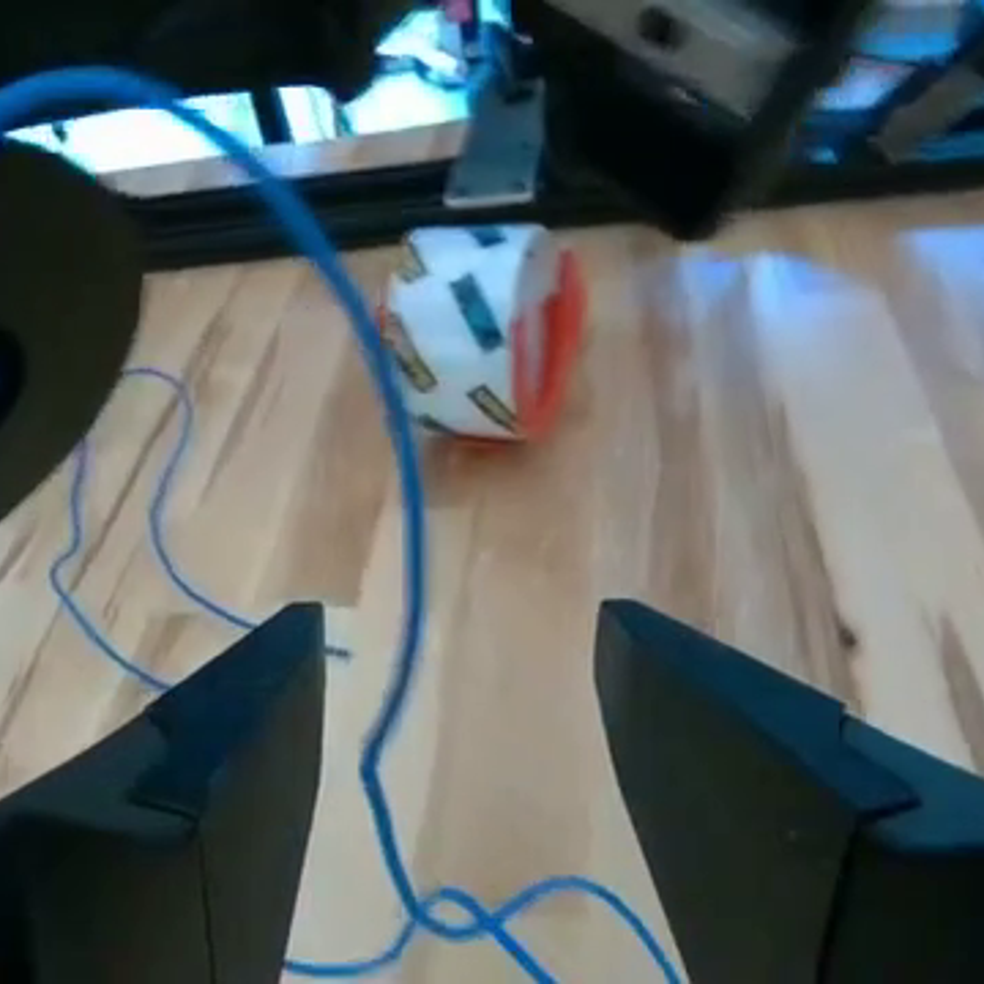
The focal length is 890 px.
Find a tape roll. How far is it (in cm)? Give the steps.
Location: (482, 304)
Edges: (482, 228), (482, 438)
Apparent size = 438 - 228 = 210 px
Real size ≈ 8.0 cm
Distance from the camera = focal length · real size / apparent size = 890 · 8.0 / 210 = 33.9 cm
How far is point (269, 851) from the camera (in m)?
0.076
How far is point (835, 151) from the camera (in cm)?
46.0
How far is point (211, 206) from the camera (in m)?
0.594
